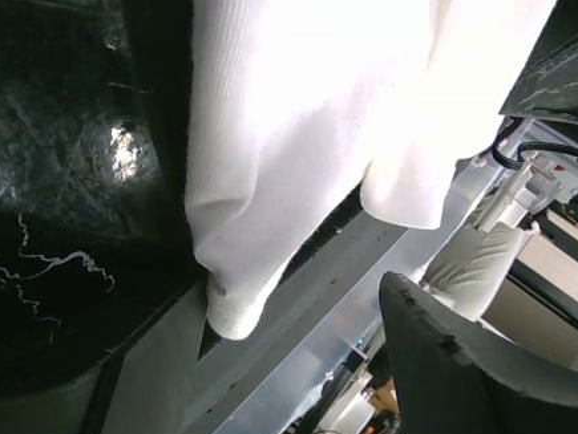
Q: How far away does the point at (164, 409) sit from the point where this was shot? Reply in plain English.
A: That's 121 millimetres.
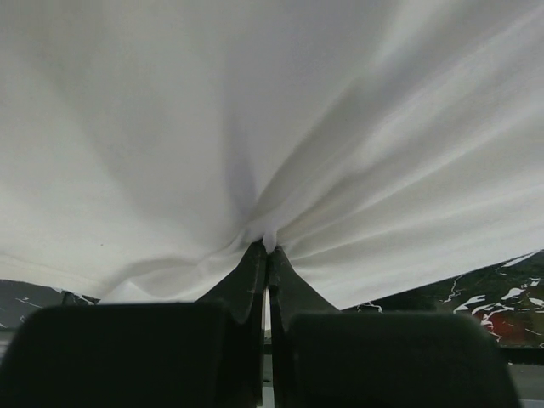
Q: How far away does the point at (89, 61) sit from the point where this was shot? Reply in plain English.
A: That's 87 millimetres.
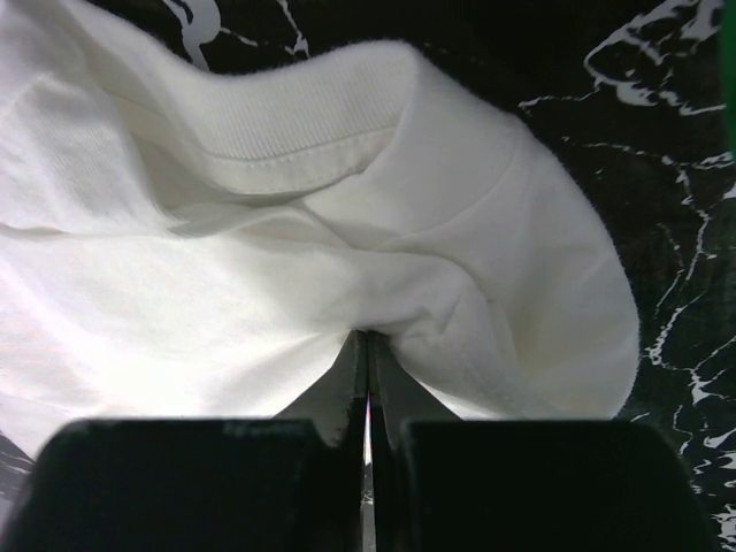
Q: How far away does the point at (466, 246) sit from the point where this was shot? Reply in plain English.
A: That's 117 millimetres.
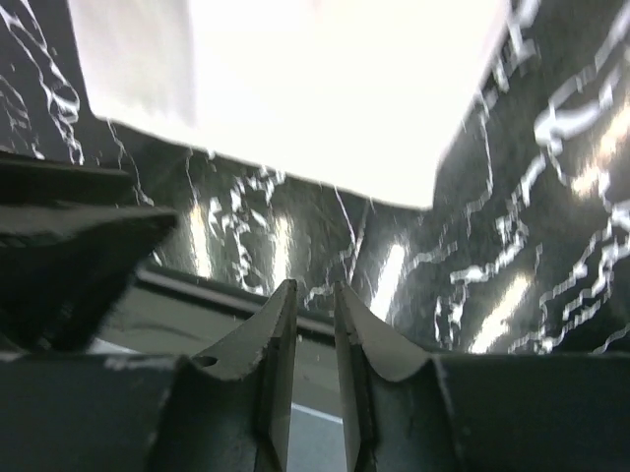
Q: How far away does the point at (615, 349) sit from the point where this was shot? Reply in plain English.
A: That's 251 millimetres.
